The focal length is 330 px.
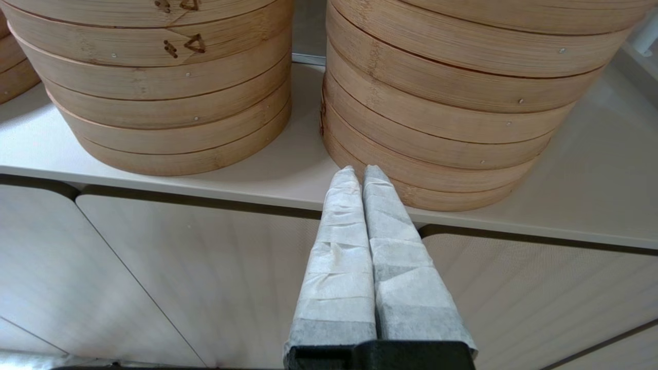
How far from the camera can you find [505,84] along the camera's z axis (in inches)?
8.66

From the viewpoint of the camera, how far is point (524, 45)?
0.656 feet

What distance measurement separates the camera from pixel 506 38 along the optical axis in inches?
7.80

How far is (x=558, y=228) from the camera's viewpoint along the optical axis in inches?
12.56

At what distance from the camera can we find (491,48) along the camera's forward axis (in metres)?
0.20
